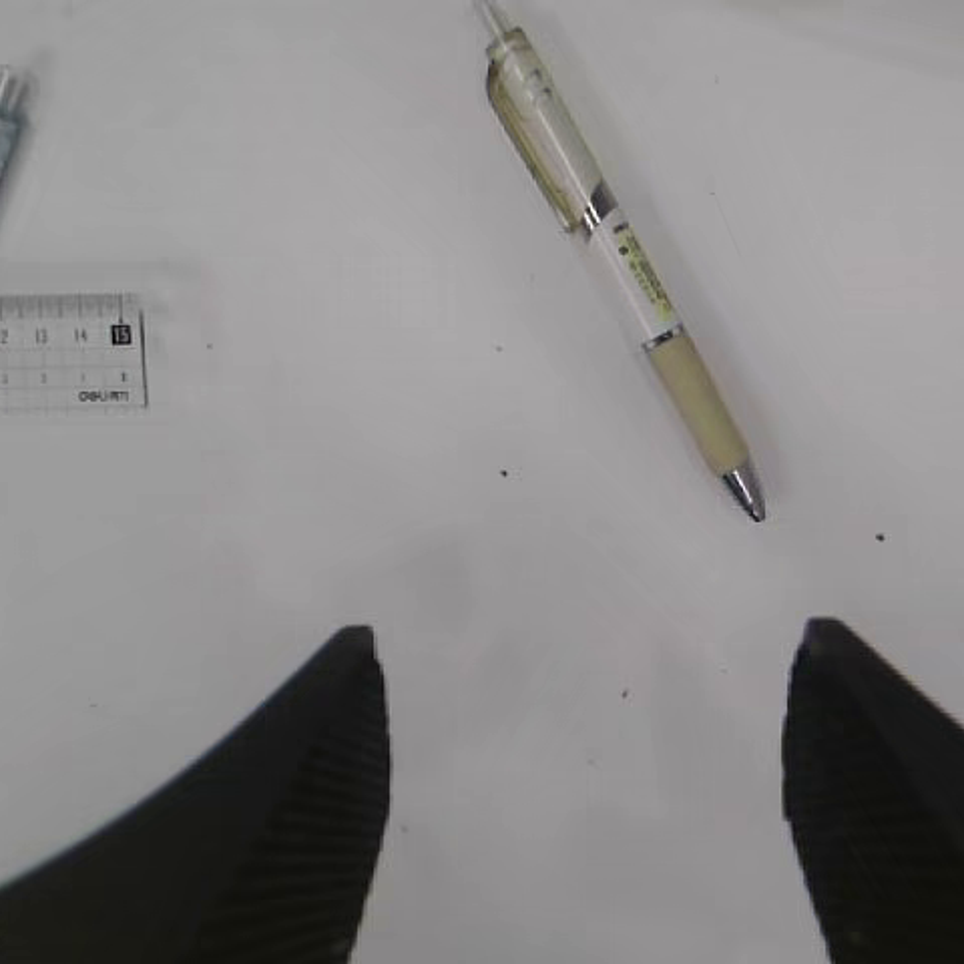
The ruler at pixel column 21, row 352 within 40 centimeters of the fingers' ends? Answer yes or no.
Yes
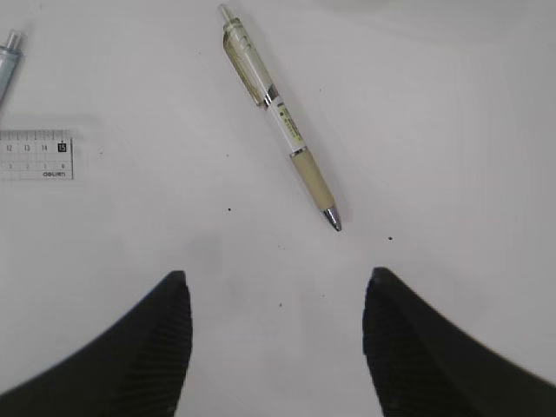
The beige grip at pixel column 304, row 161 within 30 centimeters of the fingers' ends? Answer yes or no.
Yes
